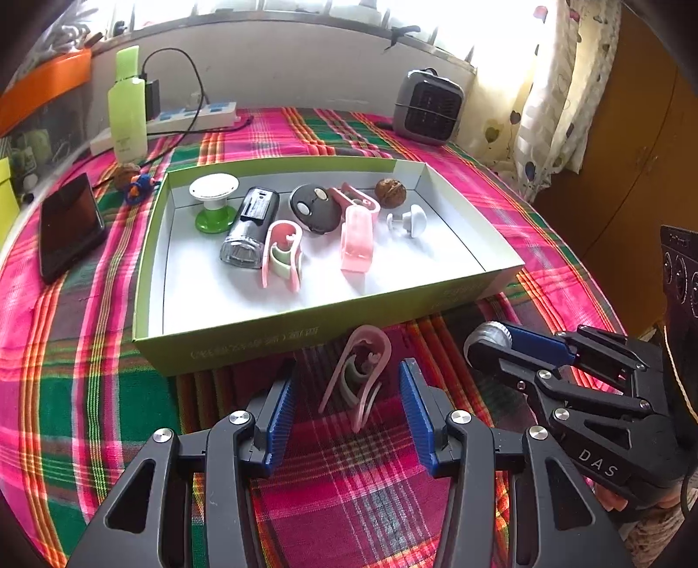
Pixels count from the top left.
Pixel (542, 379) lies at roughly 10 centimeters from the camera.
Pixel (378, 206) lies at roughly 20 centimeters from the camera.
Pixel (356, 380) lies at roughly 12 centimeters from the camera.
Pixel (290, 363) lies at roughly 11 centimeters from the camera.
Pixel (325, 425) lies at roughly 11 centimeters from the camera.
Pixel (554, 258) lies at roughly 27 centimeters from the camera.
